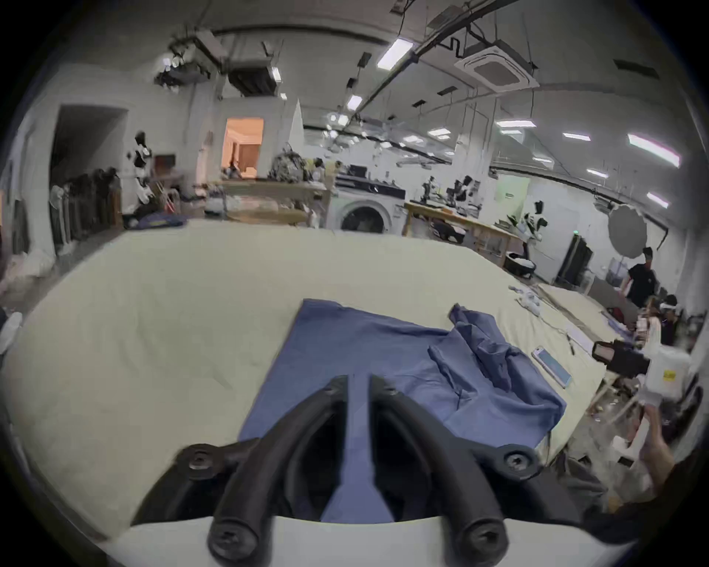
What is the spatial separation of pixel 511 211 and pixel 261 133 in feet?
22.859

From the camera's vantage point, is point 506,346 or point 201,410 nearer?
point 201,410

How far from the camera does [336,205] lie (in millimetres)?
1471

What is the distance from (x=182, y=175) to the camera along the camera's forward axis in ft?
12.368

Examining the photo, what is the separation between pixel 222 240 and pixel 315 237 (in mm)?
389

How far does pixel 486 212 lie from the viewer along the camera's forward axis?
2.018 meters

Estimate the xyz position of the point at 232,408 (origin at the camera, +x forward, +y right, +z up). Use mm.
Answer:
(212, -159, -161)

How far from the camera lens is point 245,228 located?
83.5 cm

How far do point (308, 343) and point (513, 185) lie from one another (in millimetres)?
6010

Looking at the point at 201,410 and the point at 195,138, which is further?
the point at 195,138

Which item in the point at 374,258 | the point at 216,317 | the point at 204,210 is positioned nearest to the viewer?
the point at 216,317

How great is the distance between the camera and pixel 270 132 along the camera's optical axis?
4.632 meters

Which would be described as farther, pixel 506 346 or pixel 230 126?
pixel 230 126

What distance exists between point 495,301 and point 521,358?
13.98 inches

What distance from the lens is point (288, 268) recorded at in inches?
22.61

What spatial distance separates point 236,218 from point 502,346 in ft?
5.990

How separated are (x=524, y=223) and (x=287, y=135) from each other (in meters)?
6.295

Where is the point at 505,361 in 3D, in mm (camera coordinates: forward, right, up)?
(339, 307, -157)

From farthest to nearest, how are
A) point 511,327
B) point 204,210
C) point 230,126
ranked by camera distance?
point 230,126
point 204,210
point 511,327

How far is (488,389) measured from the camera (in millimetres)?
310

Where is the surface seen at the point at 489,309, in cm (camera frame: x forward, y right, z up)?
(60.0, 44.4, -8.4)

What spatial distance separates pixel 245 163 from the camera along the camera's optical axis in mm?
4930

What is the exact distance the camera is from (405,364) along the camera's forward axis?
0.351 meters
